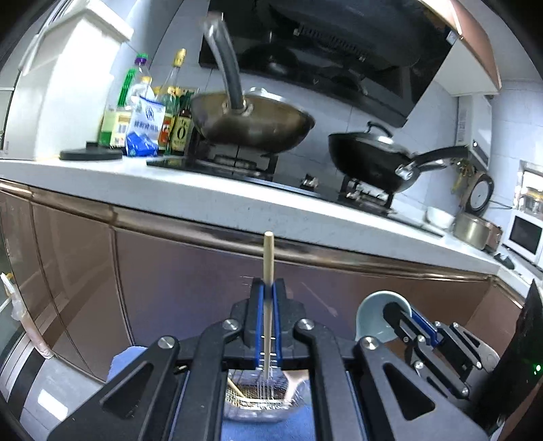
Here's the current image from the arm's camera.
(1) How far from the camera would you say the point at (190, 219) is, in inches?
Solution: roughly 9.9 inches
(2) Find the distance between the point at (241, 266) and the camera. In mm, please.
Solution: roughly 283 millimetres
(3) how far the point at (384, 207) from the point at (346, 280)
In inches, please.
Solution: roughly 12.4 inches
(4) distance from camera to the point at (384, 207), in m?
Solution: roughly 0.514 metres
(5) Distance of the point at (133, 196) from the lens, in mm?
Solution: roughly 226 millimetres
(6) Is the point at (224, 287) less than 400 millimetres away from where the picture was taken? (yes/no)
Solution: yes
